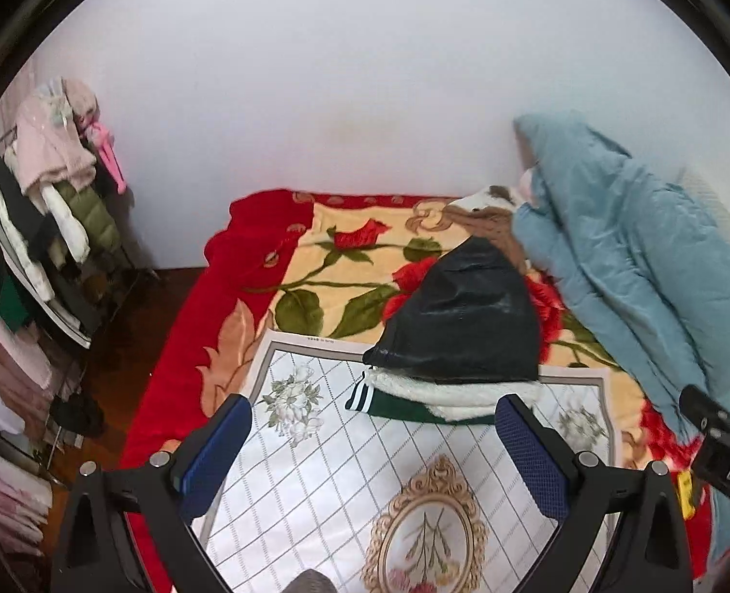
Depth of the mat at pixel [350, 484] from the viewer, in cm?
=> 42.0 cm
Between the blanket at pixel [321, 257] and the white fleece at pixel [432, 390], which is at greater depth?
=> the blanket
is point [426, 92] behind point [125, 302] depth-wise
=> no
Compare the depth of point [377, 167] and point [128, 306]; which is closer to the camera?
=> point [377, 167]
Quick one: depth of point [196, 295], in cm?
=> 72.4 cm
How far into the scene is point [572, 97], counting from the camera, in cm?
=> 62.1 cm
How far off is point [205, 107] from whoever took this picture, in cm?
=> 78.9 cm
